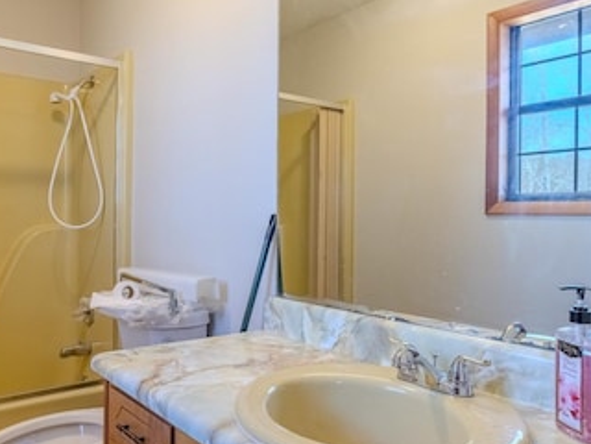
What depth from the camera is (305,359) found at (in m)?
1.19

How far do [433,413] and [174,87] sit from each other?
1571 millimetres

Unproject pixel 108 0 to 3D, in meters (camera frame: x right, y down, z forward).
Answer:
(-1.00, -1.16, 2.51)

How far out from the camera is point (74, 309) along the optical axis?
2517 millimetres

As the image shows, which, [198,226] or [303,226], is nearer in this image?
[303,226]

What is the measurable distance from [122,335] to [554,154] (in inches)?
59.9

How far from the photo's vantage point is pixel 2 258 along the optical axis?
2403 millimetres

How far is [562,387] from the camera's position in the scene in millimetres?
836

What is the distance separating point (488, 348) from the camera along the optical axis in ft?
3.28

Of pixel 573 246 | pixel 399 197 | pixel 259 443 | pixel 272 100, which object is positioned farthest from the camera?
pixel 272 100

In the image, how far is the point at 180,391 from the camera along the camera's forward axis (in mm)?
926

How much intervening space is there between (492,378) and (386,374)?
0.20 meters

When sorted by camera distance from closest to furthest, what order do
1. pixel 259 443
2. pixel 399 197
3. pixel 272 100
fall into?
pixel 259 443, pixel 399 197, pixel 272 100

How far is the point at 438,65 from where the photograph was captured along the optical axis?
1193 millimetres

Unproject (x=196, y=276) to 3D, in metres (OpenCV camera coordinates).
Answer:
(-0.37, 0.20, 1.77)

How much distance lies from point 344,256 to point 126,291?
918 millimetres

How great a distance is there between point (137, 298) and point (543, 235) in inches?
51.7

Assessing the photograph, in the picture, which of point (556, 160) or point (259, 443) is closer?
point (259, 443)

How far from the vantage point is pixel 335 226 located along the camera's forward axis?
1395 mm

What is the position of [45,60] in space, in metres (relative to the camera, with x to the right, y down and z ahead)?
(-1.44, -0.92, 2.66)

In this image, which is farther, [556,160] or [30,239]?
[30,239]

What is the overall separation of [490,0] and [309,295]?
0.85m

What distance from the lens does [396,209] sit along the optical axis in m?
1.27
